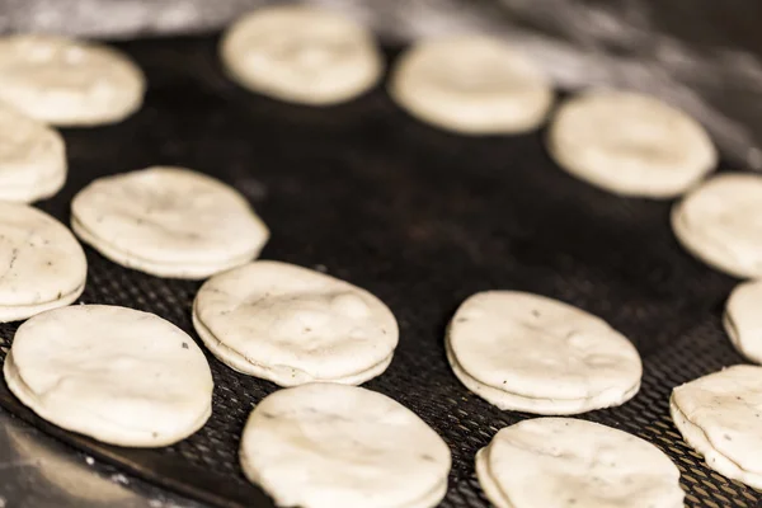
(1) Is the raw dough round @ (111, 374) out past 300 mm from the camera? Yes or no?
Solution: yes
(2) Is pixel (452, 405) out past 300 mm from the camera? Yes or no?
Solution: yes
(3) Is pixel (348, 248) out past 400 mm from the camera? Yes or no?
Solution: yes
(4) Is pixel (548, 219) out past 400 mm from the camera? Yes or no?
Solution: yes
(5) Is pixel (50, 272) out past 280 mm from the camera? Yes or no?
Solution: yes
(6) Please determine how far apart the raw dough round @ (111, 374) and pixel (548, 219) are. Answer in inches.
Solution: approx. 11.3 in
